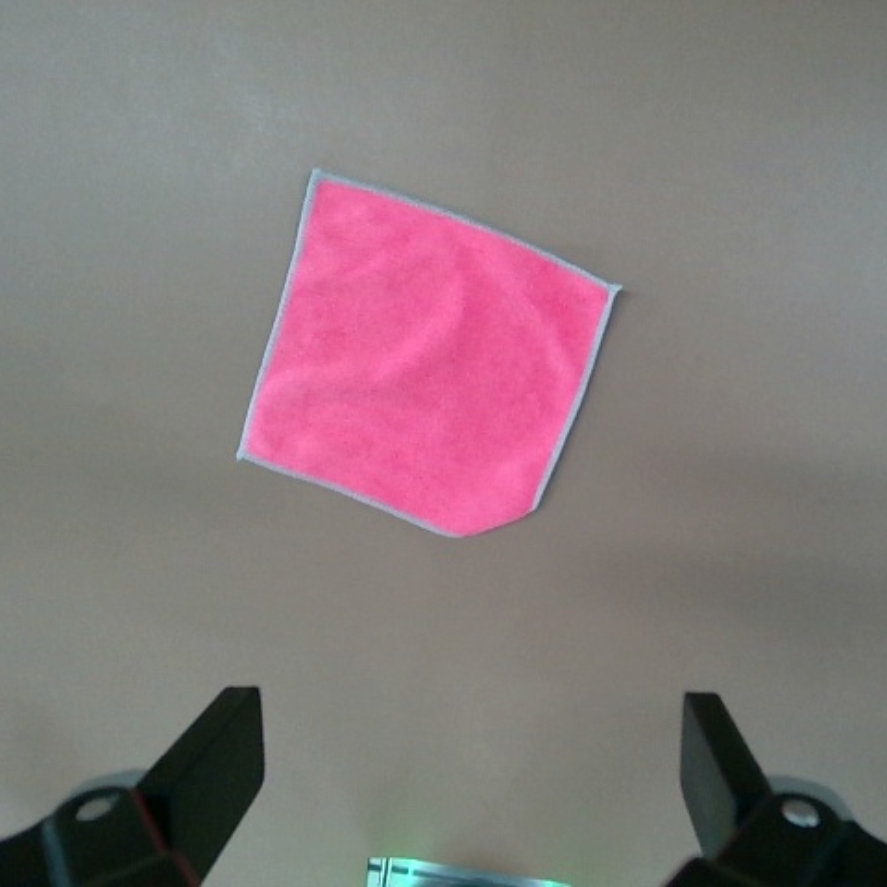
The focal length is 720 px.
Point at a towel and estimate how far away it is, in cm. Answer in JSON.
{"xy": [433, 350], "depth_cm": 54.7}
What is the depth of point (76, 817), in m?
0.103
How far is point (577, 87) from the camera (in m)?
0.499
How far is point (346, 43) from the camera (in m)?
0.494
